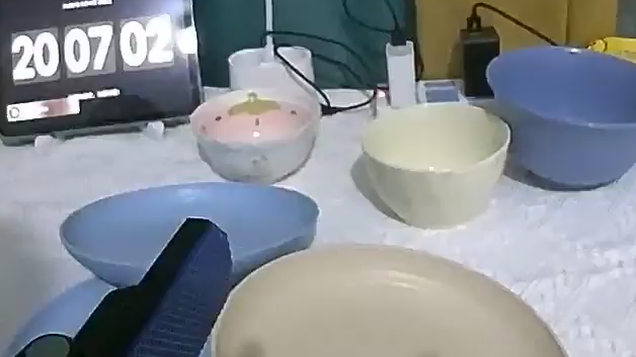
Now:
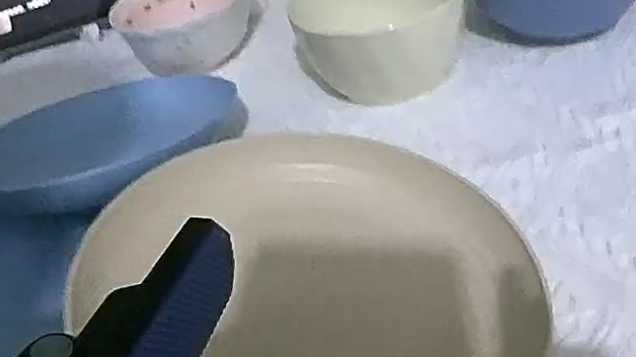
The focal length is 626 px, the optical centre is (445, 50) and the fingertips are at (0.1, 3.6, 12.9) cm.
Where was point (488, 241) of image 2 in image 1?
[526, 336]
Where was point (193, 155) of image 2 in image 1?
[295, 256]
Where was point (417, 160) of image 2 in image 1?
[469, 272]
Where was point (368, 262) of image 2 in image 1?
[433, 347]
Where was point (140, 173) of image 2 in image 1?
[251, 268]
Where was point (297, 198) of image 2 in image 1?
[385, 298]
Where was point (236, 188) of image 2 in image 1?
[331, 285]
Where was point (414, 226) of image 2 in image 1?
[472, 322]
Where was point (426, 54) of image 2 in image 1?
[475, 192]
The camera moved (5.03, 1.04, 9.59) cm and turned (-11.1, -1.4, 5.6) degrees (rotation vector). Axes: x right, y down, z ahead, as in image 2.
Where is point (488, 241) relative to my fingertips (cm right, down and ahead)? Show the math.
Same point in image 1: (526, 336)
Lens distortion: too large to triangulate
Estimated depth ≈ 27.6 cm
Right of the camera ≈ 2.0 cm
Down from the camera ≈ 8.7 cm
From the fingertips = (right, down, depth) - fingertips = (2.0, 8.7, 27.6) - (0.1, 3.6, 12.9) = (1.9, 5.1, 14.7) cm
Between the fingers? no
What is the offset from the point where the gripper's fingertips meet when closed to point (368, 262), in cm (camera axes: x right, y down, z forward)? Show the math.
Same point in image 1: (433, 347)
Lens distortion: large, but it mostly cancels out here
Corrected for the turn = (433, 347) rotated by (11.1, 1.4, -5.6) degrees = (470, 209)
Disparity in x = 470 - 368 = 102 px
Pixels from centre = 470 - 445 = 25 px
Depth = (focal length * move right - pixels from centre * move ahead) / disparity = (626 * 5.03 - 25 * 9.59) / 102 = (3148.78 - 239.75) / 102 = 2909.03 / 102 = 28.5 cm
Right of the camera ≈ -3.7 cm
Down from the camera ≈ 10.1 cm
From the fingertips = (right, down, depth) - fingertips = (-3.7, 10.1, 28.5) - (0.1, 3.6, 12.9) = (-3.8, 6.5, 15.6) cm
Between the fingers? no
